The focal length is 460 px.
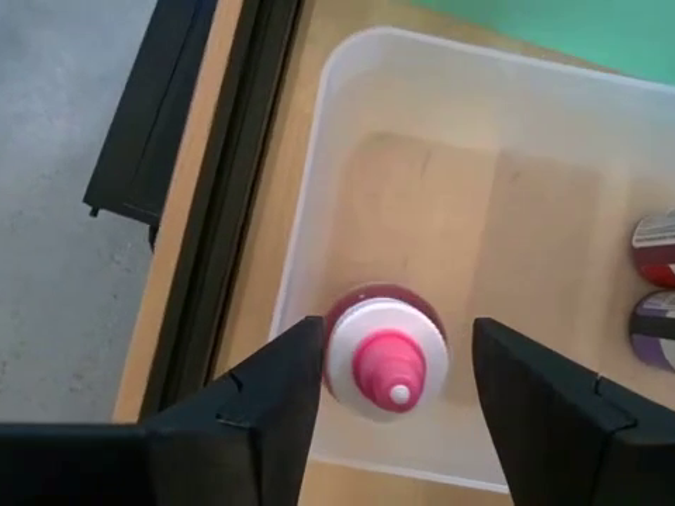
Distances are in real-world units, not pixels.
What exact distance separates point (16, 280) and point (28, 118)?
0.372m

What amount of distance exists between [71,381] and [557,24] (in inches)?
45.21

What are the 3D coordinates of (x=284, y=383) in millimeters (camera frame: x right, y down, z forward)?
(-8, 21, 72)

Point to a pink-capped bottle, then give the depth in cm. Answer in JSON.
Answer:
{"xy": [386, 354], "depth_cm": 9.2}

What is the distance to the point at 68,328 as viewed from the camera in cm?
103.4

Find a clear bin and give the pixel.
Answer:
[322, 183]

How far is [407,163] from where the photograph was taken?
0.195 m

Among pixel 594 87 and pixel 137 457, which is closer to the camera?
pixel 137 457

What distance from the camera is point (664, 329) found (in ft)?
0.549

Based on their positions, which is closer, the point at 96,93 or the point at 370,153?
the point at 370,153

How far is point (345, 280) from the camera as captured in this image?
0.192m

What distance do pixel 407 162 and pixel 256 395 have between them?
0.147 metres

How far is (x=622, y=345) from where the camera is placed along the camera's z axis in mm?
190

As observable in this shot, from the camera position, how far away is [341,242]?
0.635ft

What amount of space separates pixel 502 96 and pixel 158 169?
0.454 metres

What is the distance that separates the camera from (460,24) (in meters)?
0.199

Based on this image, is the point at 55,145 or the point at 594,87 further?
the point at 55,145

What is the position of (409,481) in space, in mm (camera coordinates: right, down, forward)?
(30, 96, 188)

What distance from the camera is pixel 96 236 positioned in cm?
104.5
